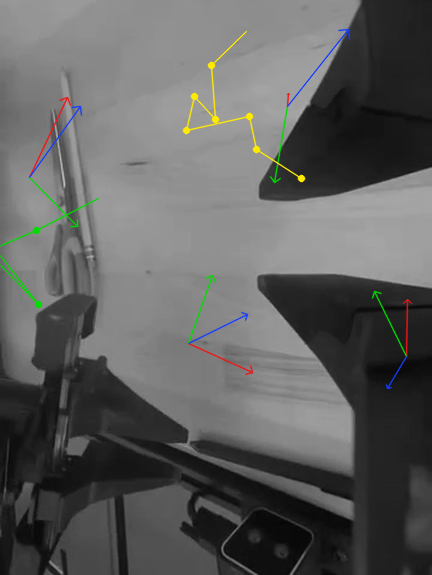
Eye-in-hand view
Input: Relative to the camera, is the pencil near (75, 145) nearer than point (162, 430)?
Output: no
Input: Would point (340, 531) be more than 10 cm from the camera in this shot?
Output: yes
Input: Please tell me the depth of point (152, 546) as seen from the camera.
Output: 146.7 cm
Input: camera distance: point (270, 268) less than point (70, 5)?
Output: yes
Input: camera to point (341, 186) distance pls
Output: 9.2 cm
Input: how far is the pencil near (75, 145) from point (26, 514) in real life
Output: 29.1 cm
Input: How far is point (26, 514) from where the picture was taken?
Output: 24.2 cm
